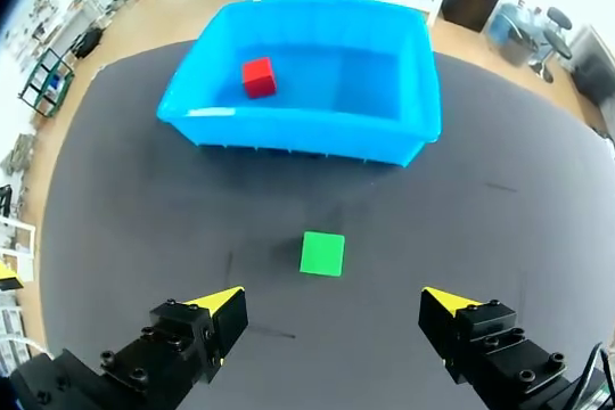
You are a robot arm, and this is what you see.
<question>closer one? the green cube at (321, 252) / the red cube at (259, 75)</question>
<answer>green cube</answer>
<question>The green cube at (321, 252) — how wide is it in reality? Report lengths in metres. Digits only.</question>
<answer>0.030</answer>
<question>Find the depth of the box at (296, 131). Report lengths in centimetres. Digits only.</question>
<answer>17.5</answer>
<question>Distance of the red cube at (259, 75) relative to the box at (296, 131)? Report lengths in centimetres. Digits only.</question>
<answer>8.8</answer>
